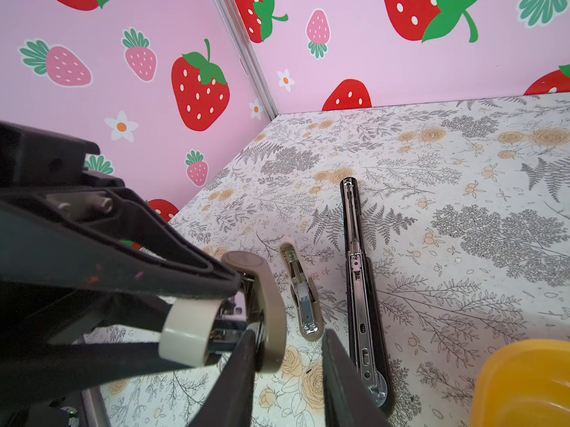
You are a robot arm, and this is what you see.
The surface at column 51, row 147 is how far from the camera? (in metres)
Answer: 0.096 m
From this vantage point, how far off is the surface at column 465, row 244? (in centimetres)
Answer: 27.4 cm
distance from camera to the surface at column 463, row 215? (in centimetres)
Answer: 29.9 cm
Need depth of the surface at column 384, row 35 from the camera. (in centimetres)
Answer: 49.1 cm
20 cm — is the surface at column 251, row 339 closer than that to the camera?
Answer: yes
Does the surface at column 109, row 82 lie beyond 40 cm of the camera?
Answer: yes
